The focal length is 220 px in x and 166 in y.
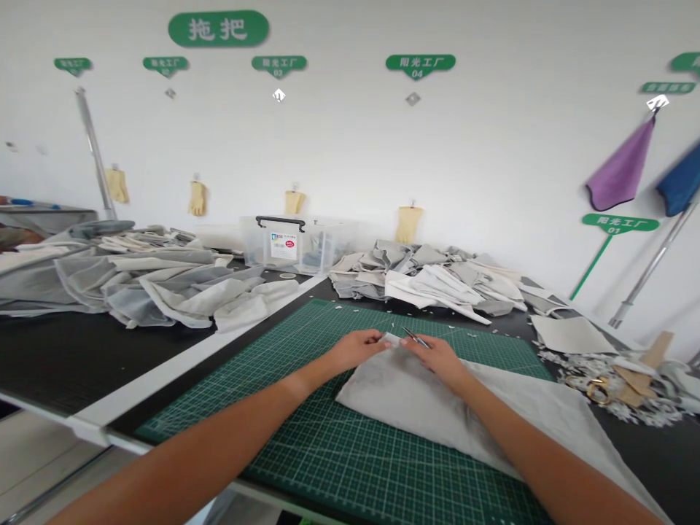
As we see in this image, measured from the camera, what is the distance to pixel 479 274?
2.675 ft

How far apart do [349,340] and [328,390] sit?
0.346ft

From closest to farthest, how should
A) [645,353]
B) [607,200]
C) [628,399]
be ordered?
[628,399] → [645,353] → [607,200]

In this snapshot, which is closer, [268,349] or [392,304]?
[268,349]

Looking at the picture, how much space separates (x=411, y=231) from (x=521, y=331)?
0.87m

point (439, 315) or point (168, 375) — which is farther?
point (439, 315)

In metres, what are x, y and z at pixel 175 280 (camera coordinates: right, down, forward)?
(-0.471, 0.064, 0.676)

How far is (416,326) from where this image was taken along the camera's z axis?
1.940 feet

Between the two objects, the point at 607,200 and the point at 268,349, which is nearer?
the point at 268,349

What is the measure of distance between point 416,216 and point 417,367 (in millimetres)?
1072

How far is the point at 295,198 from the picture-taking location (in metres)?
1.50

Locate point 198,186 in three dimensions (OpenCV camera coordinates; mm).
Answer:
(-1117, -757, 1811)

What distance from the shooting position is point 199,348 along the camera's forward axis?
1.555 ft

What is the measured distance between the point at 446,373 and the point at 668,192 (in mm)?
1542

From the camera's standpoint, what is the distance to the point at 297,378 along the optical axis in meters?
0.34

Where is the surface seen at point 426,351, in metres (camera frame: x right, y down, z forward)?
(0.142, 0.216, 0.396)

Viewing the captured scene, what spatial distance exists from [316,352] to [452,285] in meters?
0.52

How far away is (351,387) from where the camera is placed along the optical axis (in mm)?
374

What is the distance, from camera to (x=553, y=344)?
53.6 cm

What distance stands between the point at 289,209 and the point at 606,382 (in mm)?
1703

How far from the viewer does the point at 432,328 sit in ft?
1.92

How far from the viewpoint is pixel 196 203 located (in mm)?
1899

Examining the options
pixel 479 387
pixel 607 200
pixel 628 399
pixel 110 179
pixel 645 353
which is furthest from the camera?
pixel 110 179
